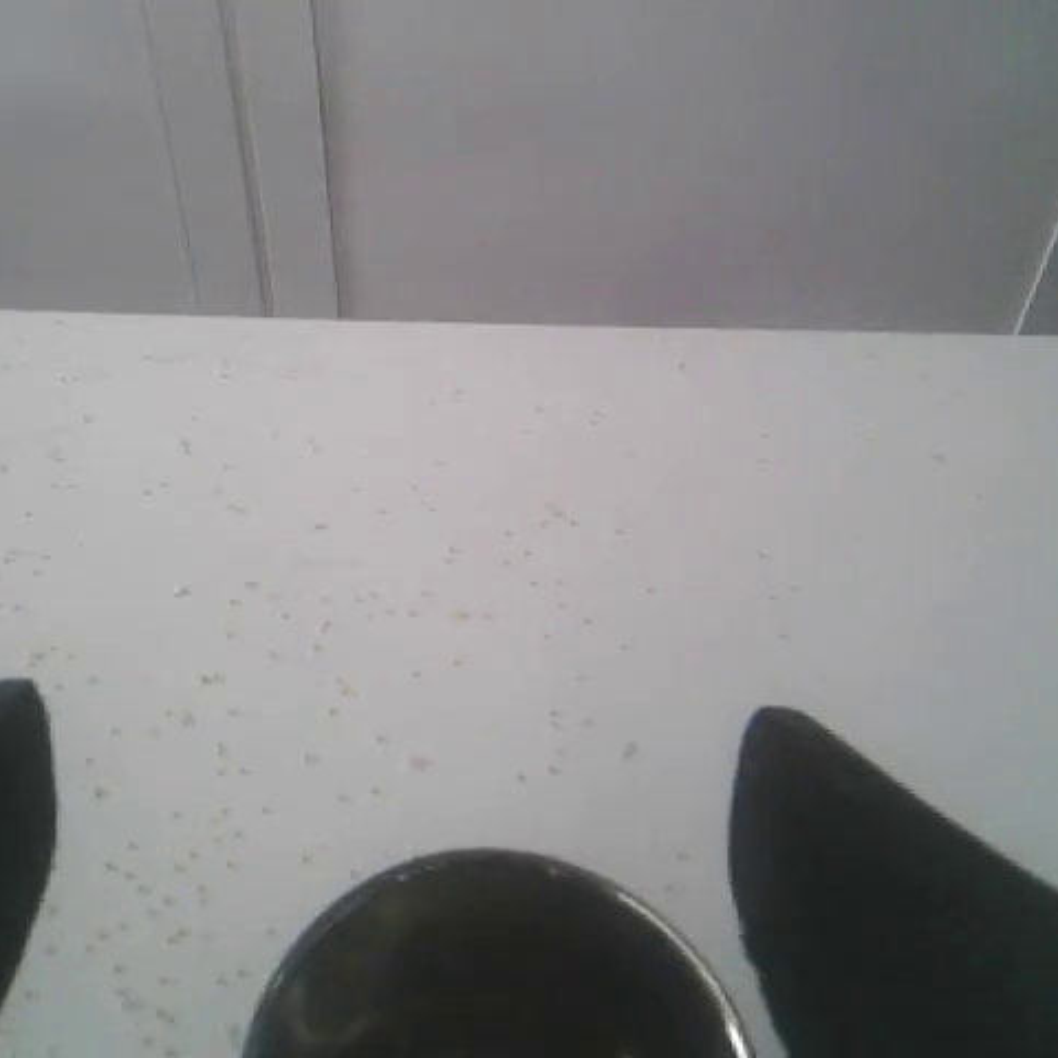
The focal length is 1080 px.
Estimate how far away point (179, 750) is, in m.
0.27
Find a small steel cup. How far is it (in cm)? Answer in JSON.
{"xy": [492, 959], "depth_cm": 17.5}
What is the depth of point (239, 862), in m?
0.25
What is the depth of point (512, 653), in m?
0.29
